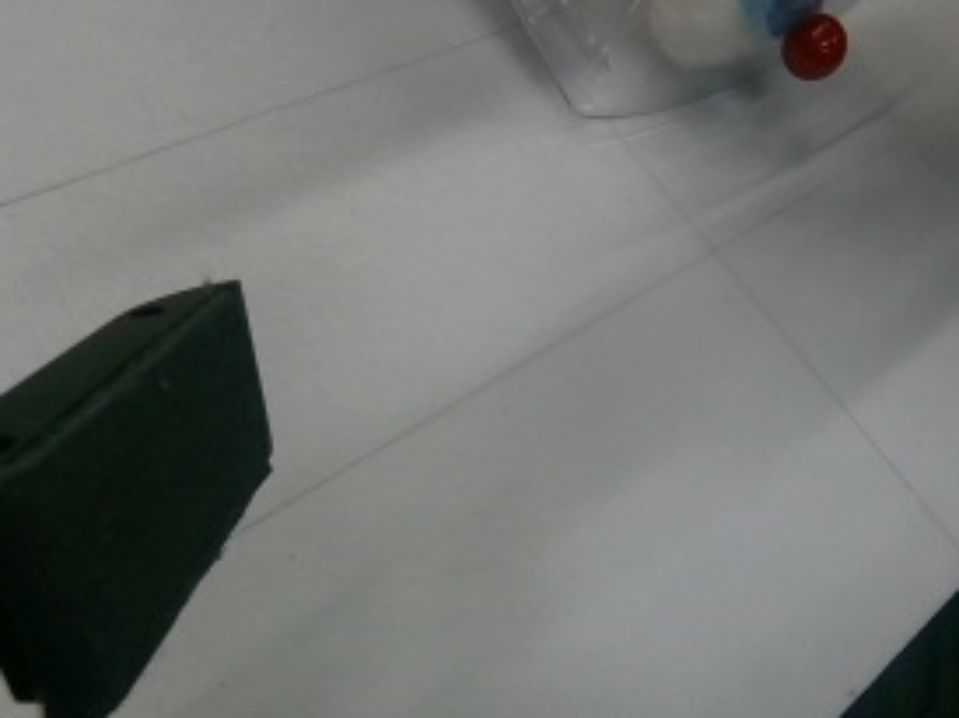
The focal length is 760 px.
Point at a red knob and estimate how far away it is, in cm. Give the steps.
Location: (813, 50)
Edges: (795, 27), (837, 69)
Span in the image = √((837 − 795)² + (69 − 27)²) = 59 px
Actual span ≈ 1.6 cm
Depth = focal length × actual span / span in the image = 760 × 1.6 / 59 = 20.6 cm
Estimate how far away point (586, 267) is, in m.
0.20
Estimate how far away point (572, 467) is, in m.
0.17
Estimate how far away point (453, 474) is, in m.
0.17
